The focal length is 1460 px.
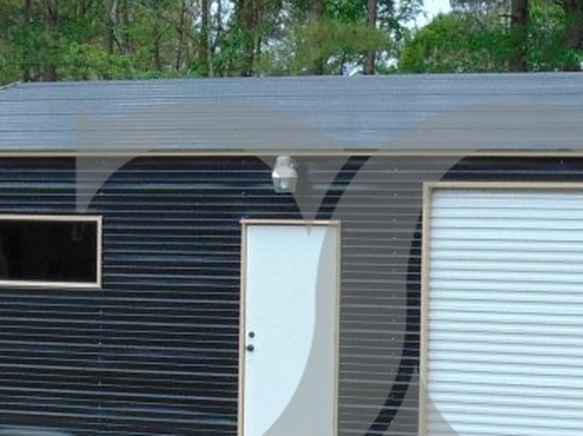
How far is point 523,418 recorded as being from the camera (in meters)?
11.3

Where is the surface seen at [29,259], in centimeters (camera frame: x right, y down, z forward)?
(-231, 37, 1303)

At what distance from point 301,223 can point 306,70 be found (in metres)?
12.7

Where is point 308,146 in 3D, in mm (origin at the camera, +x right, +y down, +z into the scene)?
(137, -579, 11904)

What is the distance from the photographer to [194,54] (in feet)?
89.8

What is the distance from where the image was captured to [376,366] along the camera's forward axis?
11728mm

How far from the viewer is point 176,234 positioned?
12410 mm

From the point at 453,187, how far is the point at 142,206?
107 inches

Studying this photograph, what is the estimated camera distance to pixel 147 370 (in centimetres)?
1247

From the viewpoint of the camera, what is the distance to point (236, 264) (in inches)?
480

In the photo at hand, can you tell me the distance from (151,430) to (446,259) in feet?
9.73

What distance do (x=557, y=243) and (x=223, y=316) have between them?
2.87 meters

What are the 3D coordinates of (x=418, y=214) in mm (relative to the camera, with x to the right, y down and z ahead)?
(1011, -27, 11650)

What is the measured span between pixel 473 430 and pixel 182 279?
278 cm

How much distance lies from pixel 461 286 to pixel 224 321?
205 centimetres

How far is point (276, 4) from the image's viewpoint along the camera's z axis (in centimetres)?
2645

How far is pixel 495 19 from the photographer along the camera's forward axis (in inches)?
1086

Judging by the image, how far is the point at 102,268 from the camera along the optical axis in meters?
12.7
